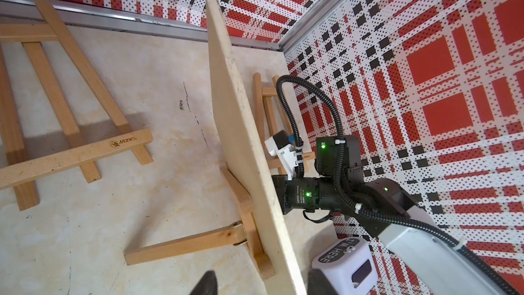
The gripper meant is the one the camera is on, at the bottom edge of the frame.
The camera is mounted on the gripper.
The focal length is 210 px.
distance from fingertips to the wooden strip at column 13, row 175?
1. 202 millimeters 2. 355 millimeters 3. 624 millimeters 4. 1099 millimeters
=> 2. 355 millimeters
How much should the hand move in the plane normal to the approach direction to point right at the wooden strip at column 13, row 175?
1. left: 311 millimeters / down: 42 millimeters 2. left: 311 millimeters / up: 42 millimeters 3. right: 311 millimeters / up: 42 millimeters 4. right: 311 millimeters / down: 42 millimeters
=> 1. left: 311 millimeters / down: 42 millimeters
